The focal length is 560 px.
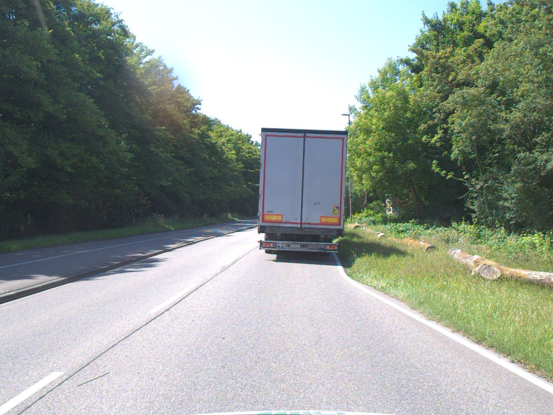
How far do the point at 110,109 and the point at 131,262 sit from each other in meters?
19.1

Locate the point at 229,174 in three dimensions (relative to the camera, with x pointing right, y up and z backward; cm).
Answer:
(-581, 393, -6902)

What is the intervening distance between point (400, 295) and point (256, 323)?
11.0 feet

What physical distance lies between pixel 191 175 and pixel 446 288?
2010 inches

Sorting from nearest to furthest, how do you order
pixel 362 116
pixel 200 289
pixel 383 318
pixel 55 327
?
pixel 55 327 → pixel 383 318 → pixel 200 289 → pixel 362 116

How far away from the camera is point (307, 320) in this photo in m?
7.68

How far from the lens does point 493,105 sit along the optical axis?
2263 cm

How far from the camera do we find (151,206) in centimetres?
4955

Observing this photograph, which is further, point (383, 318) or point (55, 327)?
point (383, 318)

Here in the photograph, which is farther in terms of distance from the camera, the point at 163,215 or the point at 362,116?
the point at 163,215

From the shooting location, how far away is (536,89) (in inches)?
753

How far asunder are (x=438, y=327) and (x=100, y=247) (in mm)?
17282

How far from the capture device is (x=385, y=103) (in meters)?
34.7

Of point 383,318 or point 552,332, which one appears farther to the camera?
point 383,318

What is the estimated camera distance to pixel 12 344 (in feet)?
21.8

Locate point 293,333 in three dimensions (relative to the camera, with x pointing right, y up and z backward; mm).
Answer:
(209, -1482, -6911)

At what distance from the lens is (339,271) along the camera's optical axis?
14.2 m

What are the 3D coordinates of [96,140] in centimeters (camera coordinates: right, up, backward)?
(-947, 334, -2936)

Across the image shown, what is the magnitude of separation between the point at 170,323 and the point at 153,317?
459 mm

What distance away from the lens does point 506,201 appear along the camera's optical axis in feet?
84.7

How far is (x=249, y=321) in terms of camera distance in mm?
7631

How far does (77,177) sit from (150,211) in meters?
20.0

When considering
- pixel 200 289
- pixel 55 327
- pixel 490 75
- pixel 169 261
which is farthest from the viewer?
pixel 490 75
